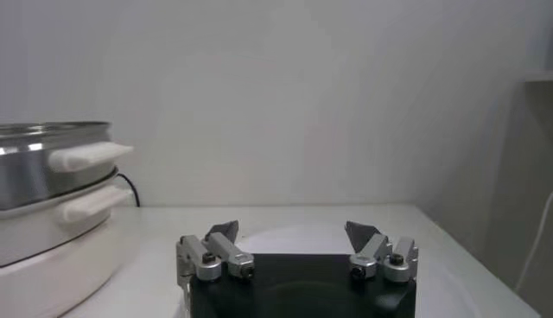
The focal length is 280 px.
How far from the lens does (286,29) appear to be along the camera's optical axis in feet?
1.915

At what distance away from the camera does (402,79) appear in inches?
23.53

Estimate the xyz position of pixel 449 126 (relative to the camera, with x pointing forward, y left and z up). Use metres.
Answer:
(0.619, -0.374, 0.074)

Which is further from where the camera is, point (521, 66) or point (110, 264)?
point (521, 66)

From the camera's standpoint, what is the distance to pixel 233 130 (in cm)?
64.0

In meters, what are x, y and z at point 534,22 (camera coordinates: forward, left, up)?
(0.562, -0.508, 0.274)

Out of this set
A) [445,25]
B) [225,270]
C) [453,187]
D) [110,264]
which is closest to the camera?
[225,270]

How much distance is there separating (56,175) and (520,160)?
0.855 metres

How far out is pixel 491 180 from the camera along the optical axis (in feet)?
2.115

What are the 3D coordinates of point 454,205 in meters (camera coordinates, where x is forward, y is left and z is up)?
(0.662, -0.411, -0.106)

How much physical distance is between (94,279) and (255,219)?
1.008 ft

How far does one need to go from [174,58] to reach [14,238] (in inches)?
17.36

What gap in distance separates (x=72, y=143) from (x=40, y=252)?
0.418 feet

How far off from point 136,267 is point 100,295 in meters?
0.066

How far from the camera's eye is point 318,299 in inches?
5.03

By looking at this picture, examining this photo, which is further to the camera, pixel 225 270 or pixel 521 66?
pixel 521 66

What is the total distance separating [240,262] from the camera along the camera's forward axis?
0.144 metres

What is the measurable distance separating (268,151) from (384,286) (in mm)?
521

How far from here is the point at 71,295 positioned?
344 mm

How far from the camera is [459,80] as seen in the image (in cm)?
59.4

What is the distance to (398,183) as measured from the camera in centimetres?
65.5

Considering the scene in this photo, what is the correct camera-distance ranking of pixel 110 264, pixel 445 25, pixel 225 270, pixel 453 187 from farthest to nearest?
pixel 453 187 > pixel 445 25 > pixel 110 264 > pixel 225 270
